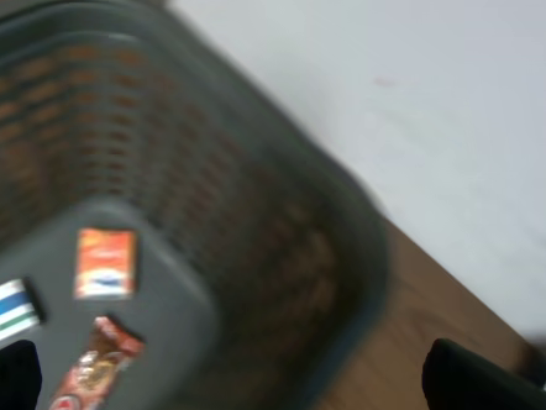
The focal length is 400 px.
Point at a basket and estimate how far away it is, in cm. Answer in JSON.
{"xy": [42, 117], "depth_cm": 32.9}
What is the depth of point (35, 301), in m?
0.409
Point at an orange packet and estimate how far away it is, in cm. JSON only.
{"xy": [105, 269], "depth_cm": 42.4}
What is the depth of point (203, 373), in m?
0.404
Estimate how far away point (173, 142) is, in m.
0.353
